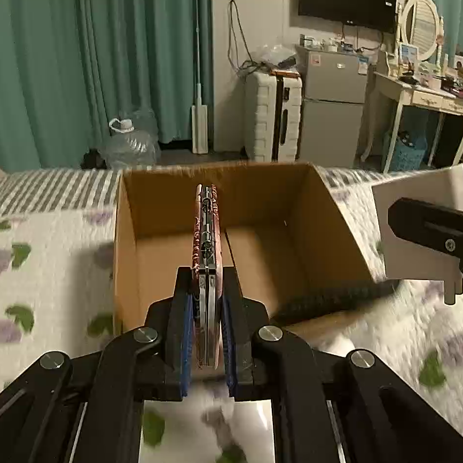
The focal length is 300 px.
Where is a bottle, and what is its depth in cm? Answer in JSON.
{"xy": [131, 148], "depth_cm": 151.1}
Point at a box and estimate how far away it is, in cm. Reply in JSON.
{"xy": [290, 245], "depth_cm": 37.9}
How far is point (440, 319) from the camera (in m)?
0.242
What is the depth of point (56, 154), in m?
1.608
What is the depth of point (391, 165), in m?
1.735
